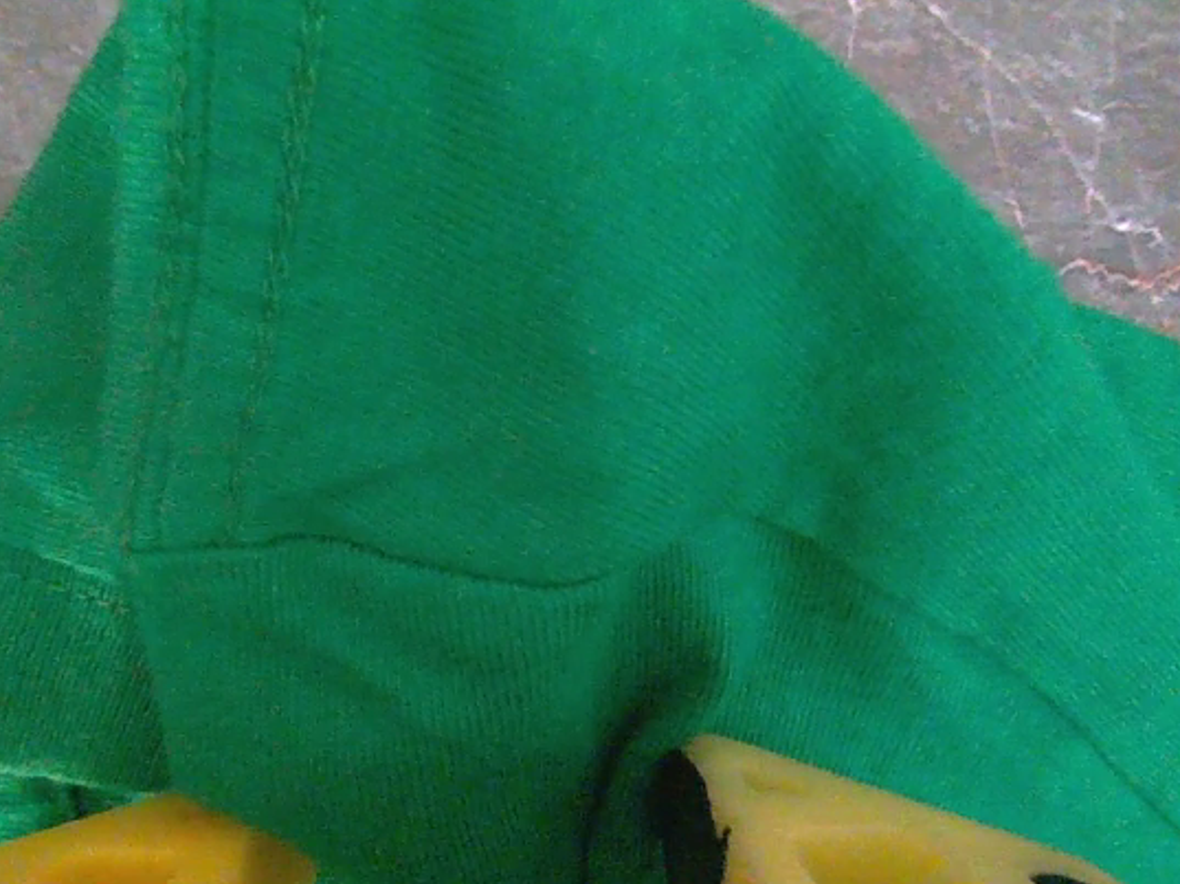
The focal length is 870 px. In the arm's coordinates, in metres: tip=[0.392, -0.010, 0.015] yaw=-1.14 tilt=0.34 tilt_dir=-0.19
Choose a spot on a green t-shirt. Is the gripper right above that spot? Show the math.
Green t-shirt: at (475, 383)
Spot straight below the gripper: (483, 781)
Gap right in the image ≈ 0.000 m
Gap up in the image ≈ 0.043 m
Image right, in the arm's axes = (cos(yaw), sin(yaw)) = (cos(-1.14), sin(-1.14)) = (0.418, -0.909)
Image up, in the arm's axes = (-sin(yaw), cos(yaw)) = (0.909, 0.418)
Move = gap right × image right + gap up × image up = 0.000 × (0.418, -0.909) + 0.043 × (0.909, 0.418) = (0.039, 0.018) m
New position = tip + move = (0.392, -0.010) + (0.039, 0.018) = (0.431, 0.008) m
Length of the move = √(0.039² + 0.018²) = 0.043 m
Lined up (within 0.02 m)? 0.043 ≥ 0.02, so no
